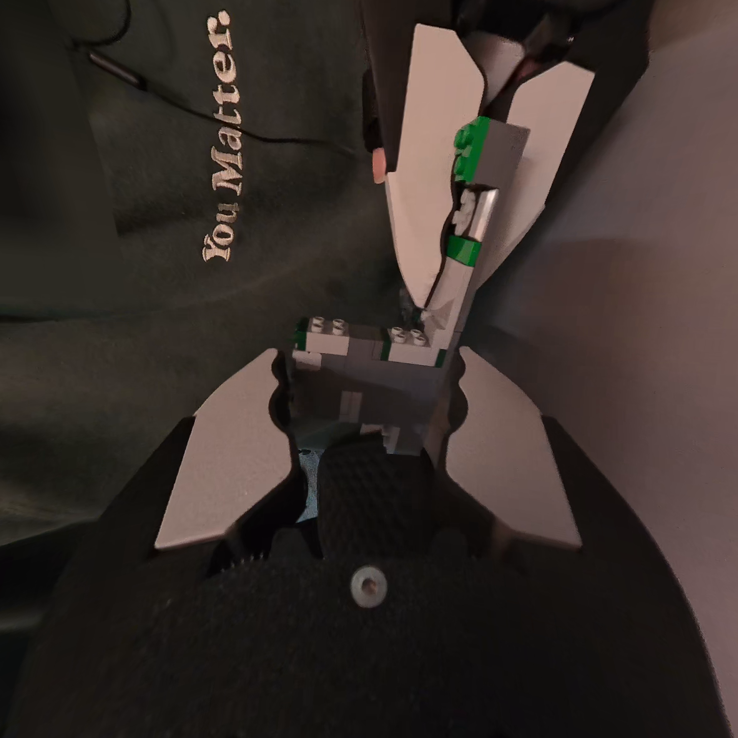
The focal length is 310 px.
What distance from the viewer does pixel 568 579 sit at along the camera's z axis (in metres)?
0.054

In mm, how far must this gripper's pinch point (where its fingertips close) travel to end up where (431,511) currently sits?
138

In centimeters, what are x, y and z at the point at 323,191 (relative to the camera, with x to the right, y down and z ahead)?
(-3.2, -12.3, 21.5)

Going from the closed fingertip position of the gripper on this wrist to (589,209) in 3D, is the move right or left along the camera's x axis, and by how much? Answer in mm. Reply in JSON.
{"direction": "right", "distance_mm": 112}

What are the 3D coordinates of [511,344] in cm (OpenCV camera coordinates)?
(8.6, -1.5, 18.7)

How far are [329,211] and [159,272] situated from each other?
118 mm

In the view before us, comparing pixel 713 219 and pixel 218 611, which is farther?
pixel 713 219

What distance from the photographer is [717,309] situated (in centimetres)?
11.8

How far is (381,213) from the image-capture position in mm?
227

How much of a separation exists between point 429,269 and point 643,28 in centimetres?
10.0

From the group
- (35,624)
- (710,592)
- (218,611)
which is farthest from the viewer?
(35,624)

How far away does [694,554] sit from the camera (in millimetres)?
118

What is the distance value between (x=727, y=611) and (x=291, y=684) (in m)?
0.161

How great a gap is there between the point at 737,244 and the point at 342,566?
0.174m

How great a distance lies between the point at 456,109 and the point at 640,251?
4.08 inches

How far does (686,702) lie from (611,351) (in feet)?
0.447

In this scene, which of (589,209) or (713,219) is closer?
(713,219)

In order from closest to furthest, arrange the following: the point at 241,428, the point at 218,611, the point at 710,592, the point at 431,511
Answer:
the point at 218,611 < the point at 241,428 < the point at 710,592 < the point at 431,511

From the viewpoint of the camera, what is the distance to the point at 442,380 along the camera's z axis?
0.133 metres

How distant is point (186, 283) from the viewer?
0.204 m

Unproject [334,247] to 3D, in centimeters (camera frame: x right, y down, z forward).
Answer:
(-2.5, -8.8, 22.5)

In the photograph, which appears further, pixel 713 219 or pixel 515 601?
pixel 713 219

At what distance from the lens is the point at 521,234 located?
0.127 m

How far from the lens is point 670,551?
0.123 meters

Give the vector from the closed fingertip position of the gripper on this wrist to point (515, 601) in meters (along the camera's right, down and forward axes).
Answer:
(0.022, 0.044, -0.096)

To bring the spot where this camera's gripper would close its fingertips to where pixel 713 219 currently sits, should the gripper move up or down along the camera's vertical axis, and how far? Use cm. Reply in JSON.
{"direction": "up", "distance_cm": 5.0}

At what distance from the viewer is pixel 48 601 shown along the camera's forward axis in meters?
0.263
